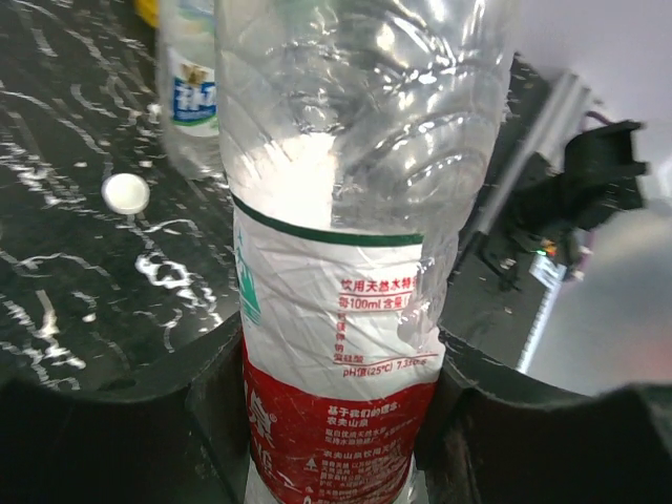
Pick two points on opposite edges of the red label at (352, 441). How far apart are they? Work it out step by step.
Actual size ~ 3.9 cm
Endpoints: (250, 424), (411, 452)
Size in pixels = sqrt((411 - 250)**2 + (452 - 424)**2) = 163 px
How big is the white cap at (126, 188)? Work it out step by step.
Actual size ~ 3.5 cm
Endpoints: (126, 173), (126, 214)
Size in pixels = 214 - 173 = 41 px
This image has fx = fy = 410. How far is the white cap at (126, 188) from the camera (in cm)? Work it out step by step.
Distance = focal length * actual size / size in pixels = 410 * 3.5 / 41 = 35.0 cm
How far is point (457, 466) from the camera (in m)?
0.070
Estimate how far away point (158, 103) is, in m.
0.371
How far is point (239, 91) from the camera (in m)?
0.074
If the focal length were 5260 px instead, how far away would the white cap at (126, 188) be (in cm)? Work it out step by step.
Distance = focal length * actual size / size in pixels = 5260 * 3.5 / 41 = 449.0 cm
